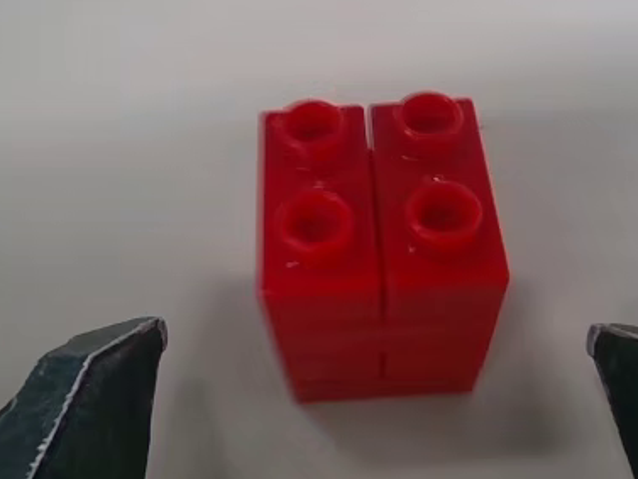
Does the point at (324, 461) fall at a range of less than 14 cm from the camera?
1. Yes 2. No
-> 1
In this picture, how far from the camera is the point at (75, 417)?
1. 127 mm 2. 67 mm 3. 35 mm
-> 2
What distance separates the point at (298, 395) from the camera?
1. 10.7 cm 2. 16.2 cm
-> 1
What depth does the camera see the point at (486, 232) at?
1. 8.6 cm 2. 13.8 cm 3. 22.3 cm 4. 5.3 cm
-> 1
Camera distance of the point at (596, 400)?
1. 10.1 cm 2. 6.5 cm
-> 1
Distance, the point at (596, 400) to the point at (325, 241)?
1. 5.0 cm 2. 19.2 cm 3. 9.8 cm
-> 1
